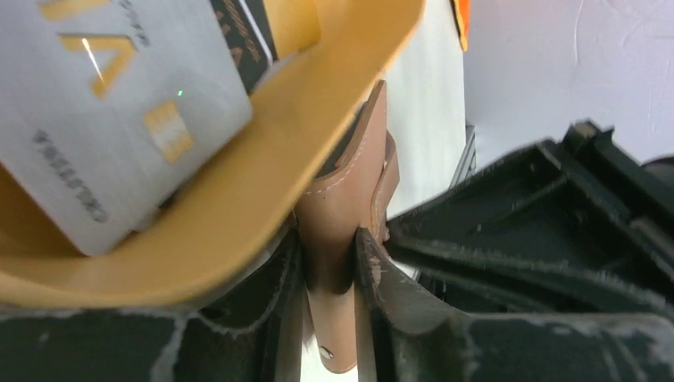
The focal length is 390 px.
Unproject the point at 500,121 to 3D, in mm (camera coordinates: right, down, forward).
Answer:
(256, -109, 605)

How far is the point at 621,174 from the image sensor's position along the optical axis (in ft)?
0.524

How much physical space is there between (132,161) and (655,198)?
0.598 feet

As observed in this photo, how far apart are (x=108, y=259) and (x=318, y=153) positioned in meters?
0.048

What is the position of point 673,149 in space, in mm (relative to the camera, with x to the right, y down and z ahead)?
(462, -57, 527)

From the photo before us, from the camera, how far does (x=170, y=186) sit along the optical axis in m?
0.080

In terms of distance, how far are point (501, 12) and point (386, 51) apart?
0.485m

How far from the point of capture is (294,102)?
117mm

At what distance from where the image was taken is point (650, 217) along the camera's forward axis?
0.154 meters

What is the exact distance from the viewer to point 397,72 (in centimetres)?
26.8

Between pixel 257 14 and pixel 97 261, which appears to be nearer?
pixel 97 261

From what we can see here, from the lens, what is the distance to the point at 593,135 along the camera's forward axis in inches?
6.52

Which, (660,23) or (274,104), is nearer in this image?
(274,104)

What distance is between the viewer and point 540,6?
0.505 meters

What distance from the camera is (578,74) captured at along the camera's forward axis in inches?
20.80

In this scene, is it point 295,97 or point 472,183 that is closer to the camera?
point 295,97

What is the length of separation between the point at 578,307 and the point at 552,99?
1.583 feet
